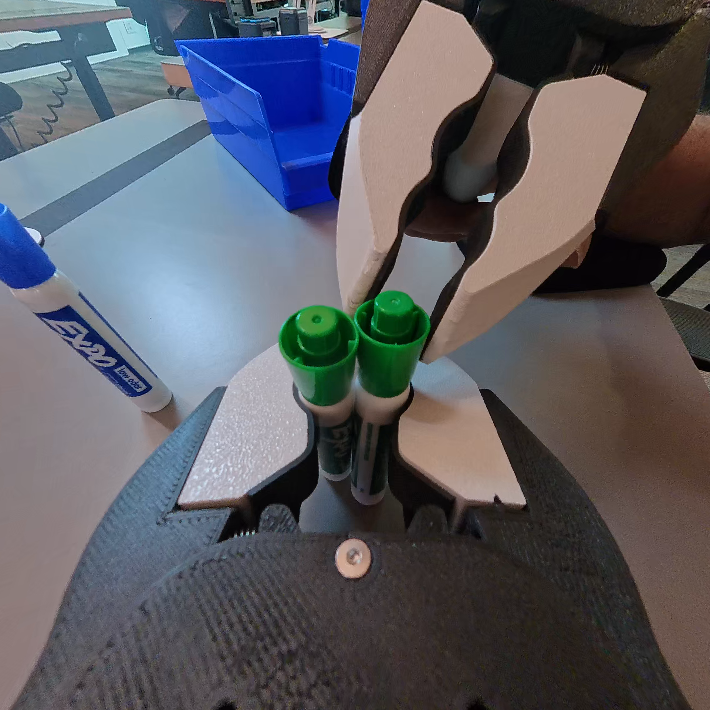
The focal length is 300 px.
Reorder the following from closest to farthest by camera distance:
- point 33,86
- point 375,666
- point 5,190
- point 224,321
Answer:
point 375,666, point 224,321, point 5,190, point 33,86

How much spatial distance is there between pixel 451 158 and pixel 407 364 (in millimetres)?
104

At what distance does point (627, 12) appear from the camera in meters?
0.080

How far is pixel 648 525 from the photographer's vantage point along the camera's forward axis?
15.2 cm

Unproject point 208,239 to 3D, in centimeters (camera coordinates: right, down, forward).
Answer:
(-14.4, -11.4, 29.4)

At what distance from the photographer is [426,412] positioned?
3.34 inches

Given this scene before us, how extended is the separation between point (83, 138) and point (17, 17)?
1.463 metres

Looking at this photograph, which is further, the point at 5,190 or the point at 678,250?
the point at 678,250

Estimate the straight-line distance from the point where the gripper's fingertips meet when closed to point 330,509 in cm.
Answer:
8.9

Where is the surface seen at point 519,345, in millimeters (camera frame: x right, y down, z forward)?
(123, -7, 224)

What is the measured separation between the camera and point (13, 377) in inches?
7.54

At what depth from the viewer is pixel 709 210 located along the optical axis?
0.778 feet

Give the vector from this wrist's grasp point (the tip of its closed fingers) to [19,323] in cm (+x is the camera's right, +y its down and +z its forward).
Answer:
(-24.6, -1.4, 7.4)

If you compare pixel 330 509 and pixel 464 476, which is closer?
pixel 464 476

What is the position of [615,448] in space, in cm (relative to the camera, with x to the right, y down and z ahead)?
(15.5, 5.6, 17.7)

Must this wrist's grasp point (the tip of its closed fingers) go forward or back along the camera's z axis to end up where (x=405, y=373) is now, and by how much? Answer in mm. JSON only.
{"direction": "back", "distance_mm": 68}

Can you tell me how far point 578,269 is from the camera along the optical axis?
0.827 feet

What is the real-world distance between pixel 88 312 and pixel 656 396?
32.6 centimetres

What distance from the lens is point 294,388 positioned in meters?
0.092

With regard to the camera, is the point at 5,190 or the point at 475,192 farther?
the point at 5,190

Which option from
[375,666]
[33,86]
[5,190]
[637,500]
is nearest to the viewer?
[375,666]

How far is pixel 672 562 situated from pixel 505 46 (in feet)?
0.748

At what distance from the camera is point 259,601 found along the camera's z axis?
45mm

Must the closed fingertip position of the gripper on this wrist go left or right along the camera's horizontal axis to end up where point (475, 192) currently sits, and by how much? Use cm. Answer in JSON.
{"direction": "right", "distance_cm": 5.5}

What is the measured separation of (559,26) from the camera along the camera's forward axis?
8.5 centimetres

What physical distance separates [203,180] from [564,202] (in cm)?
42.0

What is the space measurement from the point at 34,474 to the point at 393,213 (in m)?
0.219
